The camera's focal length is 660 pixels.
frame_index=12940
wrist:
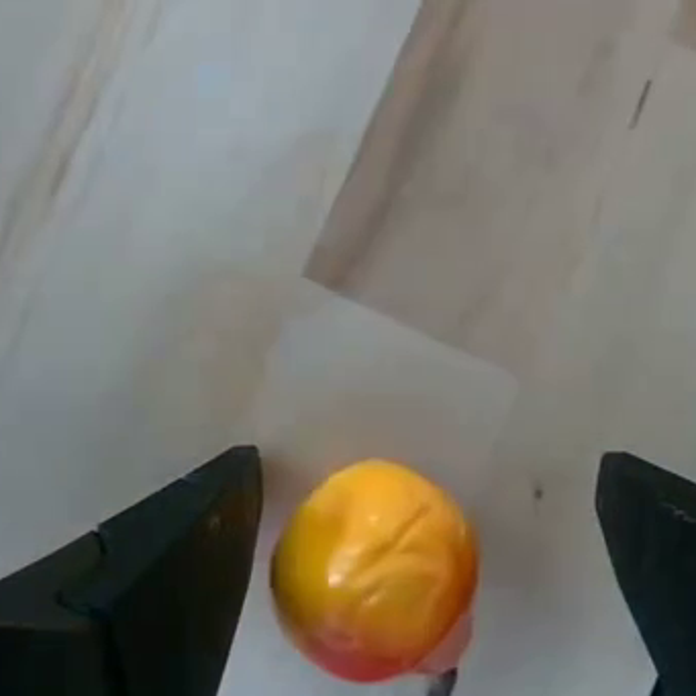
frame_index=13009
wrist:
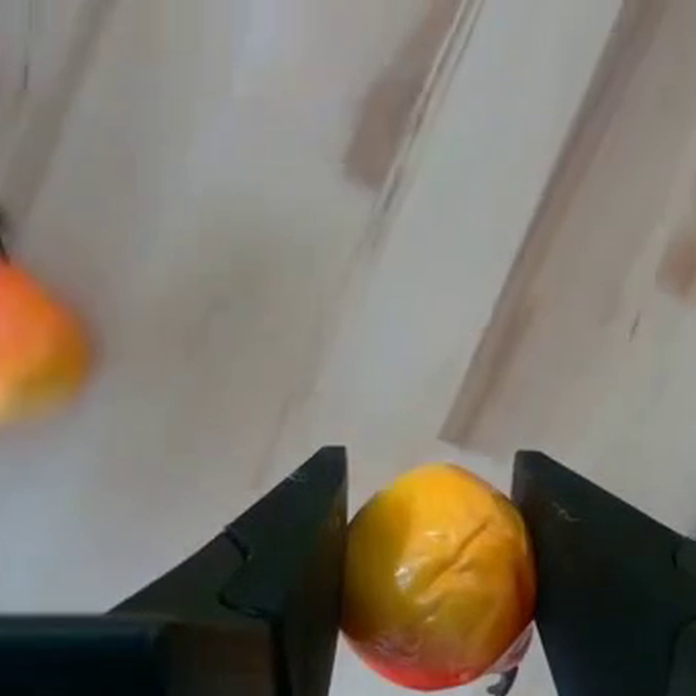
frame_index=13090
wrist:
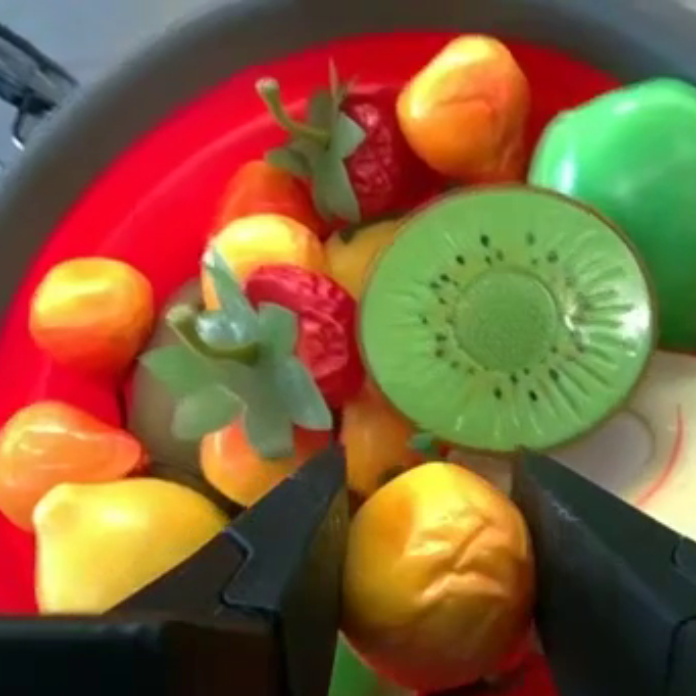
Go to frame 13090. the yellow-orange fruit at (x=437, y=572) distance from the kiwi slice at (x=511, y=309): 5 cm
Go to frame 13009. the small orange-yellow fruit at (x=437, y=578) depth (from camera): 9 cm
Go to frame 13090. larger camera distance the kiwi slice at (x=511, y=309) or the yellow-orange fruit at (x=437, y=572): The kiwi slice
